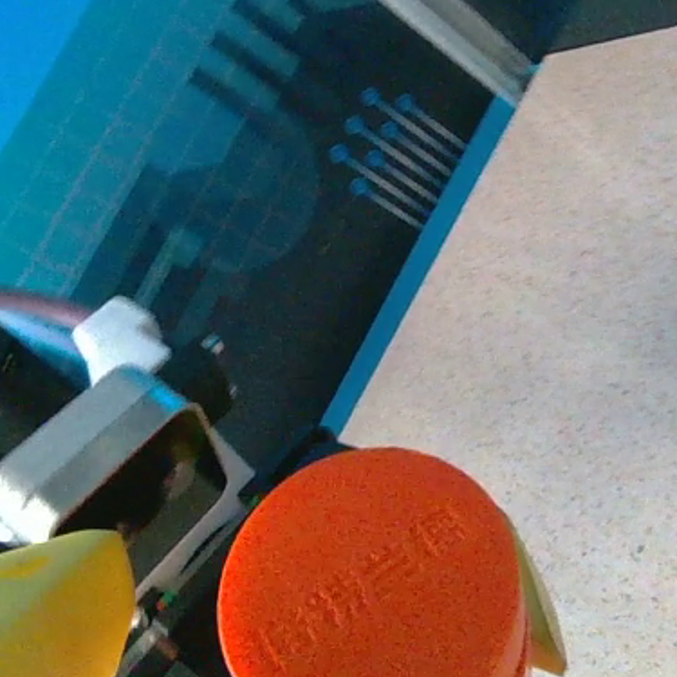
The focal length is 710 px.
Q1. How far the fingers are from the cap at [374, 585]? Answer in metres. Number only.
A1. 0.019

